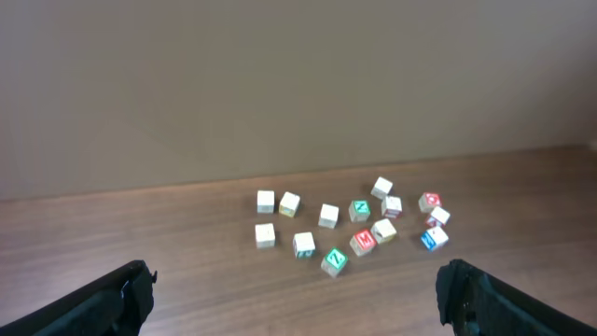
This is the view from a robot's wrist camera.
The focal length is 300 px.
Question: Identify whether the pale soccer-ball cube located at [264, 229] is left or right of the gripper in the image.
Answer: left

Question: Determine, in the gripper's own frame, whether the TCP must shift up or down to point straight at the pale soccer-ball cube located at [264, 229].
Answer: down

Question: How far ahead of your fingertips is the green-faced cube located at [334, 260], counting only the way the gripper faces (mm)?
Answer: 305 mm

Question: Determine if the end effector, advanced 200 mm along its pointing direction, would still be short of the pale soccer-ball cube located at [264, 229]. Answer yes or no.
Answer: yes

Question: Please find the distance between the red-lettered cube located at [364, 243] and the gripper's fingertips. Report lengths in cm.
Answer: 44.9 cm

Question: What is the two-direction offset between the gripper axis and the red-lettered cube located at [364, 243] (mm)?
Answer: right: 112 mm, down: 271 mm

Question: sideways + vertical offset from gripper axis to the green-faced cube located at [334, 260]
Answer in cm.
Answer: right: 5.7 cm, down: 27.8 cm

